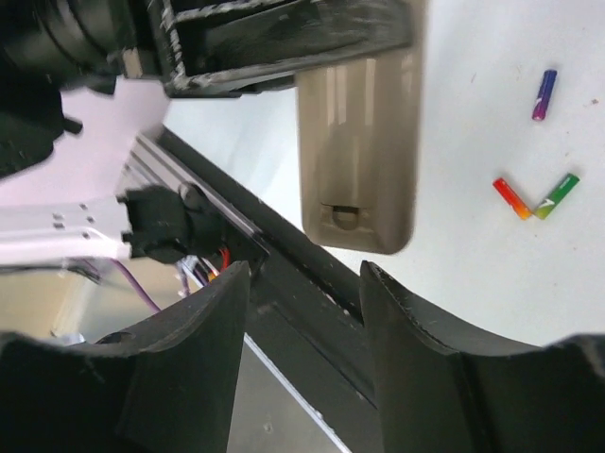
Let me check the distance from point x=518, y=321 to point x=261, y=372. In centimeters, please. 31.1
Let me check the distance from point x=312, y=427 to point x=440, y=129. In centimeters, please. 36.4
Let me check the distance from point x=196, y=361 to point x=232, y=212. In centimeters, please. 46.8
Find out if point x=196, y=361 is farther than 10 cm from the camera no
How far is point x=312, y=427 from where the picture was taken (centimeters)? 43.0
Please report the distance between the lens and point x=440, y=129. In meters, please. 0.381
